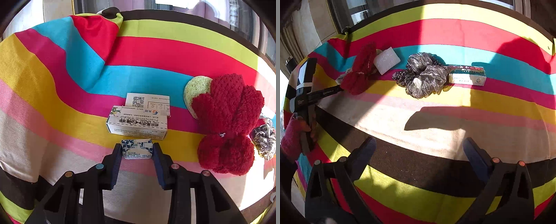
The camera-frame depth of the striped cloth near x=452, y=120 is 15cm.
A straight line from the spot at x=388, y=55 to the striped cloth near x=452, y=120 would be 21cm long.
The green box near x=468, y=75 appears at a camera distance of 17cm.
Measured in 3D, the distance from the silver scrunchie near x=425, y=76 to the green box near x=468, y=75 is 8cm.
